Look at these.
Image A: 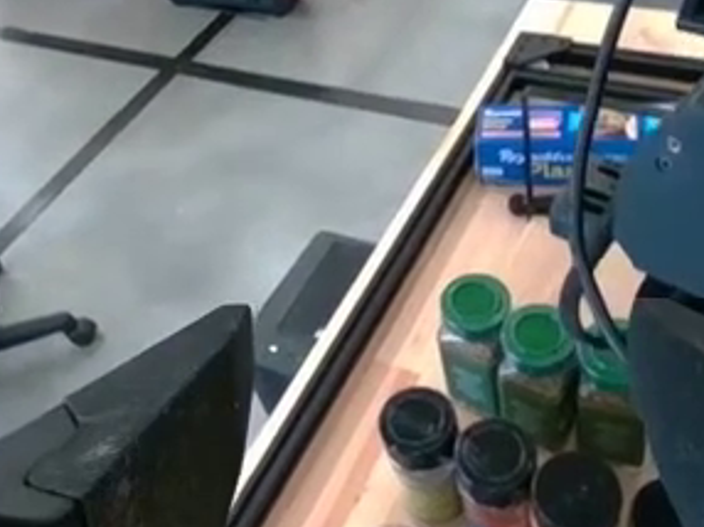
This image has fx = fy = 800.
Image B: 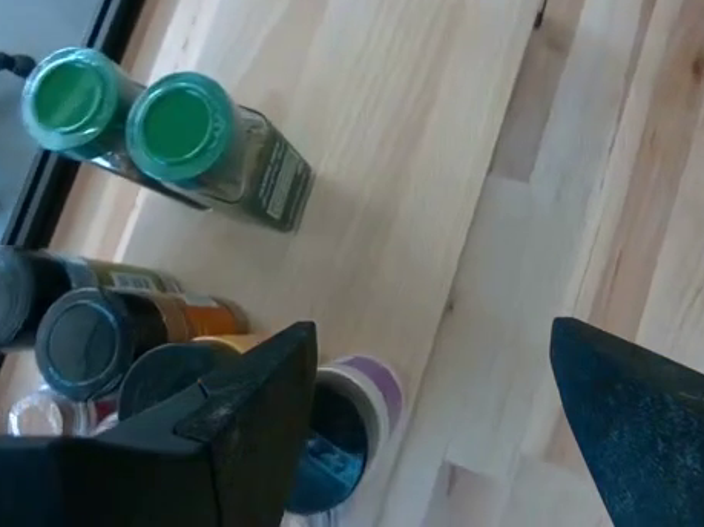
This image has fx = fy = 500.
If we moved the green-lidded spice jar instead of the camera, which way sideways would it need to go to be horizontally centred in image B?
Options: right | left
right
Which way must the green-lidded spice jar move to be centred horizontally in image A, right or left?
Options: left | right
left
